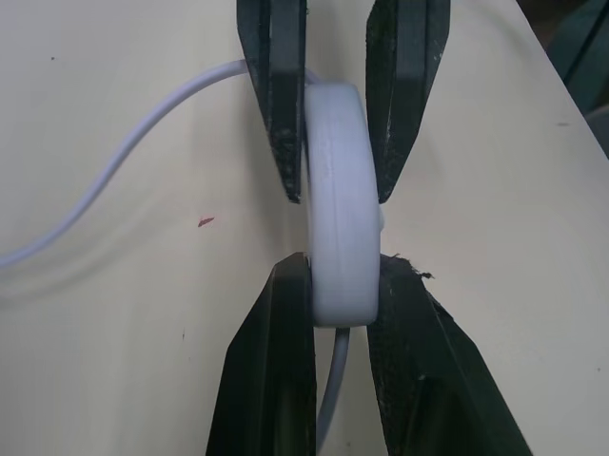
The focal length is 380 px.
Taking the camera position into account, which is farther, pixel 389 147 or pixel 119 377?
pixel 119 377

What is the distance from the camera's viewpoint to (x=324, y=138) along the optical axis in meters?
0.078

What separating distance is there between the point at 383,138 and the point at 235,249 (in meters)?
0.083

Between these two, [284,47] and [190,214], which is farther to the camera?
[190,214]

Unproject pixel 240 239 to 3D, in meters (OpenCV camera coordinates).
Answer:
(-0.026, 0.004, 0.150)

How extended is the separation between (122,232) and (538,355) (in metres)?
0.161

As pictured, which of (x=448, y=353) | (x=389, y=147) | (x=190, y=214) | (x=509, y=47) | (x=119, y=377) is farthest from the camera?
(x=509, y=47)

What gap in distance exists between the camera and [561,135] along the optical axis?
6.37 inches

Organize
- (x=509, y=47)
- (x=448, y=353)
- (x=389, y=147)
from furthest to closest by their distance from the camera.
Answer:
1. (x=509, y=47)
2. (x=389, y=147)
3. (x=448, y=353)

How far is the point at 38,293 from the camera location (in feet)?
0.483

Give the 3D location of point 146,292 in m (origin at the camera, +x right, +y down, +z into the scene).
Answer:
(-0.061, 0.024, 0.144)

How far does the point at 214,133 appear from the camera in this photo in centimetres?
18.0

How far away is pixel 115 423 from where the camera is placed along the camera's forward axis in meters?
0.123

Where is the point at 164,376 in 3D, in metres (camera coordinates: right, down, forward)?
(-0.048, 0.051, 0.128)

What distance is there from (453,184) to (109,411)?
0.151m

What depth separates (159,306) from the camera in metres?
0.140

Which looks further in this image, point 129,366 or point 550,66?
point 550,66

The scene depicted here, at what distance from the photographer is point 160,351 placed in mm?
132

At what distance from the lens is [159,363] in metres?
0.130

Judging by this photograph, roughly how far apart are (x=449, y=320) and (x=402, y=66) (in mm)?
54

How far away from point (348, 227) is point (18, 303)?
14.4 centimetres

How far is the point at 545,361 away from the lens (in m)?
0.117

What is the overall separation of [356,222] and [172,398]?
0.094 meters
